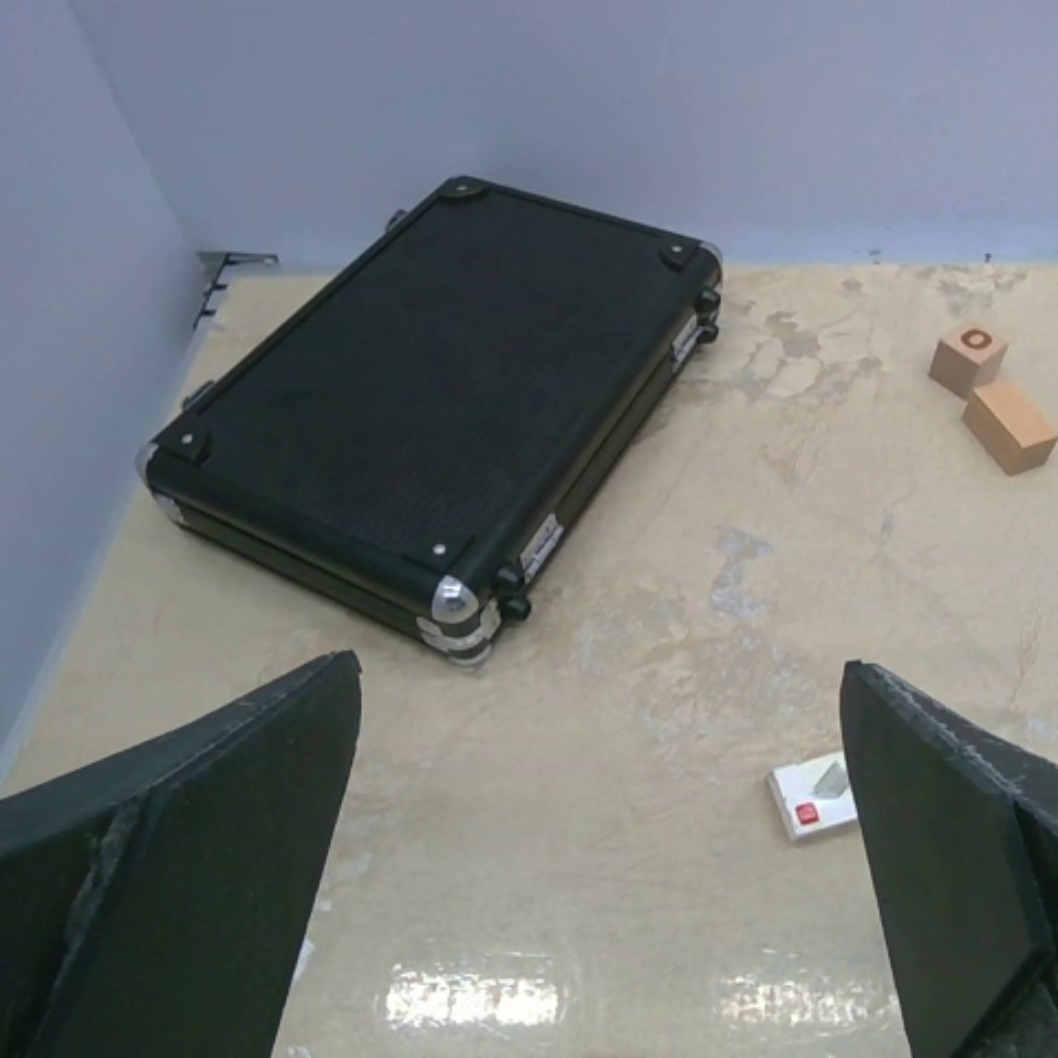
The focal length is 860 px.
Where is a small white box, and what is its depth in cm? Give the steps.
Pixel: (812, 792)
Edge pixels: (804, 763), (822, 831)
Span in pixels = sqrt((822 - 804)^2 + (831 - 763)^2) = 70 px
Actual span ≈ 2.9 cm
Depth = focal length * actual span / span in pixels = 860 * 2.9 / 70 = 35.6 cm
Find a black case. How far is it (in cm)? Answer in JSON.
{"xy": [404, 450], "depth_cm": 42.9}
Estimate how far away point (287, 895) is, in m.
0.116
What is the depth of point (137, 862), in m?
0.081
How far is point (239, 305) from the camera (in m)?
0.611
